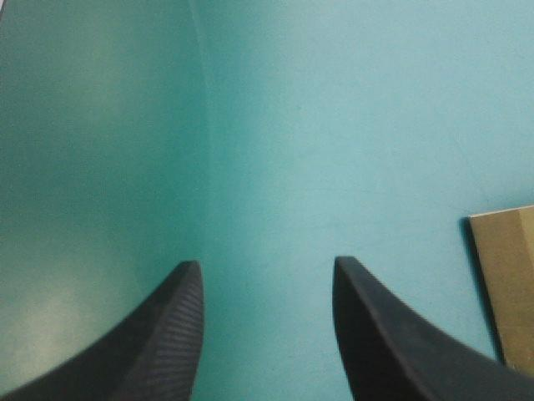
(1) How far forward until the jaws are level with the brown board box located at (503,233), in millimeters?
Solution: 182 mm
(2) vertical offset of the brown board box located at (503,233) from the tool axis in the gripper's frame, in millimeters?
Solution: 80 mm down
